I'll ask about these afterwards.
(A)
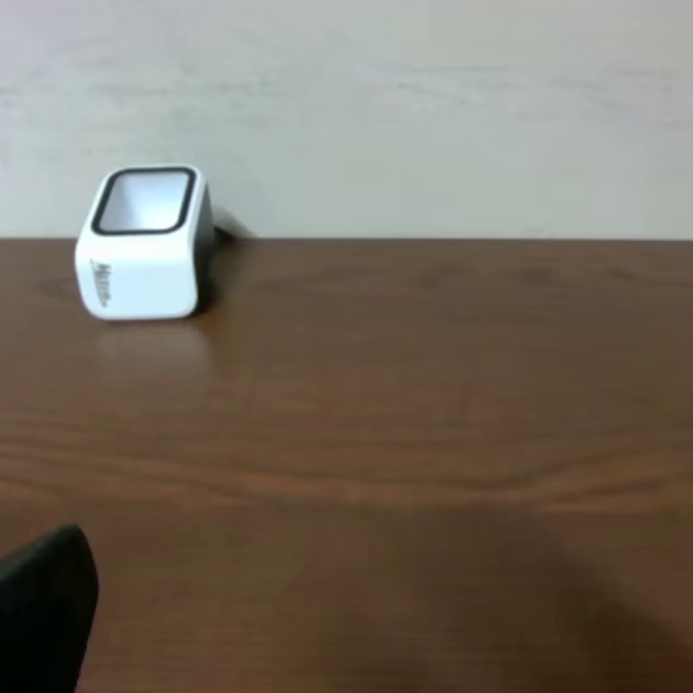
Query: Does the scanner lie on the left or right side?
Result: left
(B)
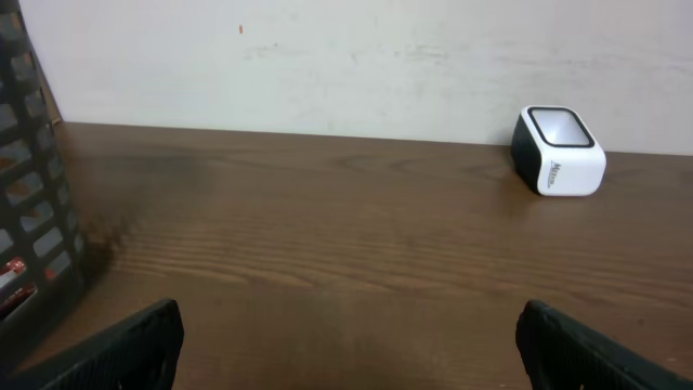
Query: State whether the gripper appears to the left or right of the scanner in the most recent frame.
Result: left
